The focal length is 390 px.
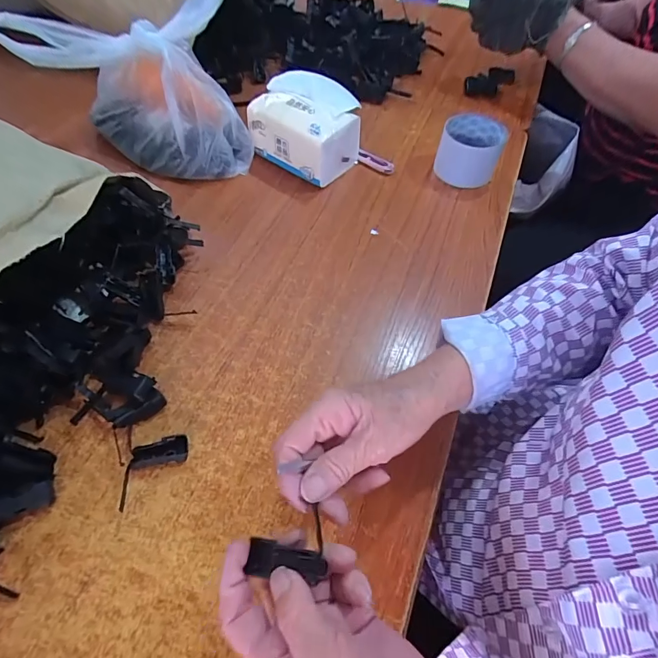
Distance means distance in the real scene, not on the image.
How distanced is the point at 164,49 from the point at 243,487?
0.491 m

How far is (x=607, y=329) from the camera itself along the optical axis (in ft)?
1.039

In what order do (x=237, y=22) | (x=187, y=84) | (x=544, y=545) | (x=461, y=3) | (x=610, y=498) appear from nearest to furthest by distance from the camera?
1. (x=610, y=498)
2. (x=544, y=545)
3. (x=187, y=84)
4. (x=237, y=22)
5. (x=461, y=3)

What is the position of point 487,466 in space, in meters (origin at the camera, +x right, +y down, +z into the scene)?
(0.146, 0.127, 0.362)

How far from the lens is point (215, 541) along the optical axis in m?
0.309

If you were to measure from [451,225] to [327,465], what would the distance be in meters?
0.376

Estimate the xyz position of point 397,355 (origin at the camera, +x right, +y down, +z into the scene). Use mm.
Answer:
(71, 27, 407)

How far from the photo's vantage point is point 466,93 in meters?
0.667

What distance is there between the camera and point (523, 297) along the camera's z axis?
329mm

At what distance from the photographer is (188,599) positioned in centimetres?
28.7

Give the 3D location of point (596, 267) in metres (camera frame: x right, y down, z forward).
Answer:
(0.217, -0.050, 0.319)

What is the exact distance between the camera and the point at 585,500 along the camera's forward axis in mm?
216

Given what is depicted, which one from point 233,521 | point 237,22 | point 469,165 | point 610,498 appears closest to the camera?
point 610,498

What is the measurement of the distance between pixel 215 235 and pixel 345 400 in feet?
1.041

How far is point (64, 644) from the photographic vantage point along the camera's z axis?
0.883 feet

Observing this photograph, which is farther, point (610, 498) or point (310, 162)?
point (310, 162)

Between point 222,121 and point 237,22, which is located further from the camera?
point 237,22

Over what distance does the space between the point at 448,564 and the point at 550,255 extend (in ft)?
1.848

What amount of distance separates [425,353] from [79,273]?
1.222 feet

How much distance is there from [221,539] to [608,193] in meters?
0.780

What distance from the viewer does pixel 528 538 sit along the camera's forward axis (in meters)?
0.267

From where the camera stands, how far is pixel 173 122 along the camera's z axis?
1.650 ft

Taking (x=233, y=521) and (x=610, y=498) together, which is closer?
(x=610, y=498)
